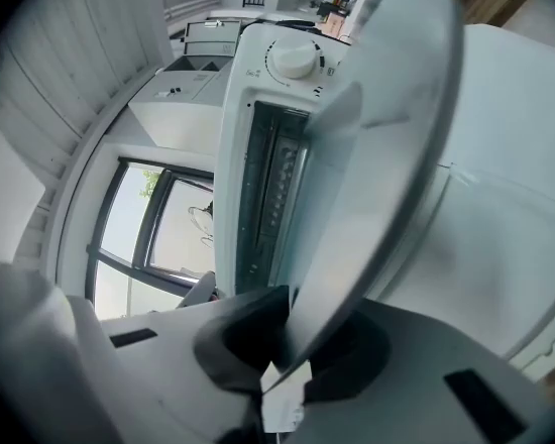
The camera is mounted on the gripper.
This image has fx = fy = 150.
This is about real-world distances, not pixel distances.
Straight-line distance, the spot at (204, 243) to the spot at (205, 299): 120 centimeters.
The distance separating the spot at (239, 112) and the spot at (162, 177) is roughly 143 centimeters.
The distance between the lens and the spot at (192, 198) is 130 centimeters.
